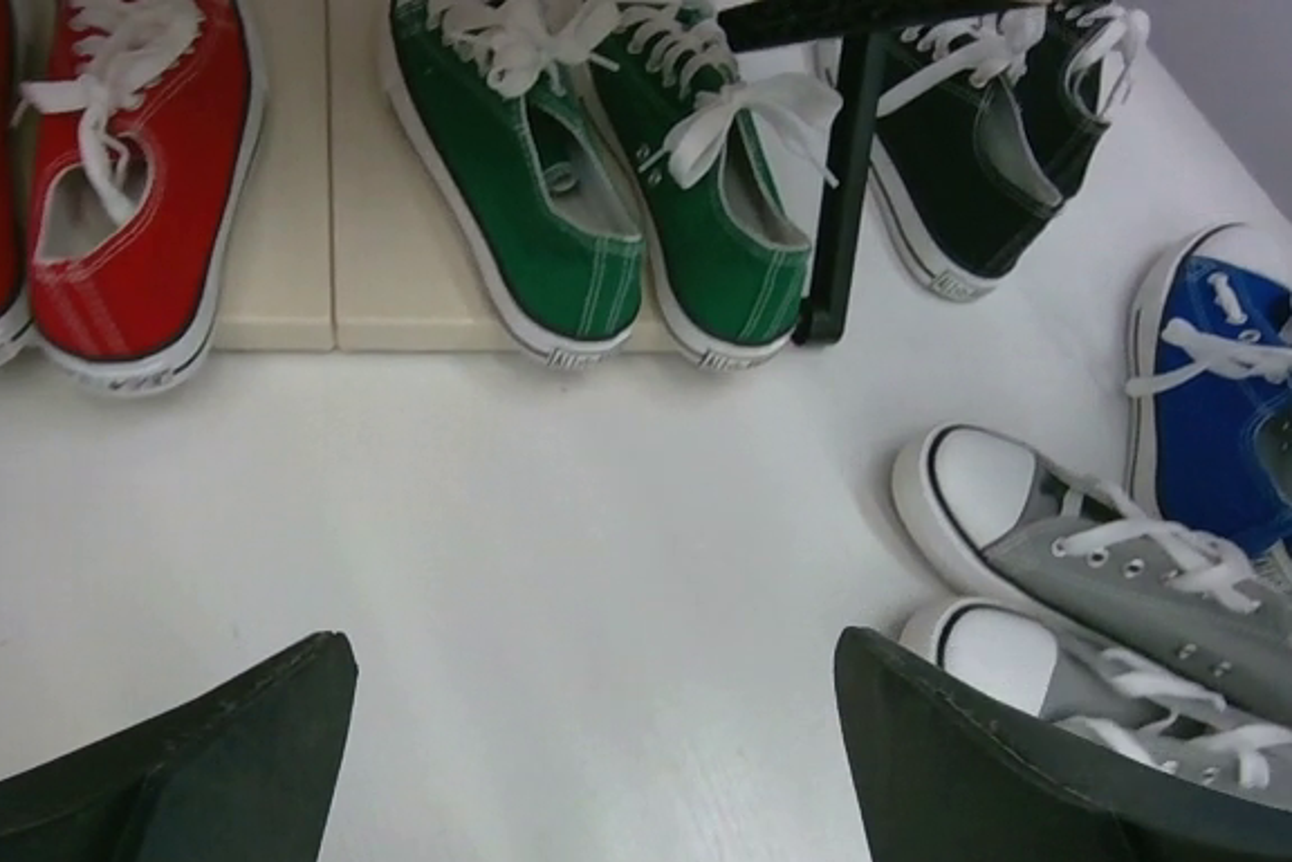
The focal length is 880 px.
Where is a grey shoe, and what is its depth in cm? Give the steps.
Position in the image: (1035, 537)
Endpoints: (1080, 624), (1131, 502)
Size in pixels = sqrt((1131 - 1080)^2 + (624 - 502)^2) = 132 px
Physical size ≈ 6.1 cm
Distance = focal length * physical size / size in pixels = 880 * 6.1 / 132 = 40.7 cm
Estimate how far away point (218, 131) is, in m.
0.37
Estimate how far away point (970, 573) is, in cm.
42.1
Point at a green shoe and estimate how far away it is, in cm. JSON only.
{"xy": [487, 106], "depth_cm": 38.3}
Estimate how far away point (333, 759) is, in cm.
13.7
